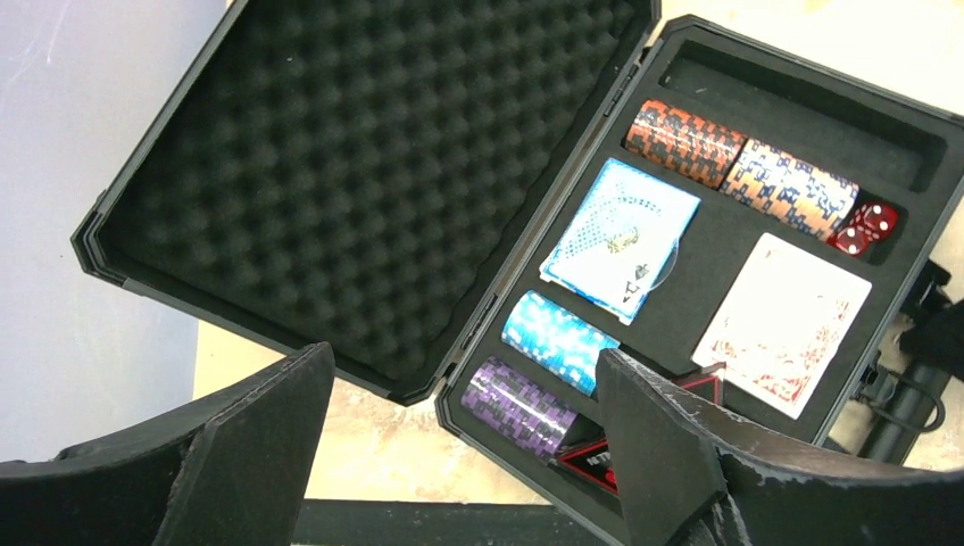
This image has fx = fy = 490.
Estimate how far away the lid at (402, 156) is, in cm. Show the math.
Actual size ≈ 20.6 cm
Opposite edges: (211, 40), (521, 229)
Size in pixels = √((521 - 211)² + (229 - 40)²) = 363 px
Depth = focal length × actual size / size in pixels = 490 × 20.6 / 363 = 27.8 cm
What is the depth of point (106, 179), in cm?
39.2
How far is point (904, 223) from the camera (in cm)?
28.9
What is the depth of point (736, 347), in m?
0.289
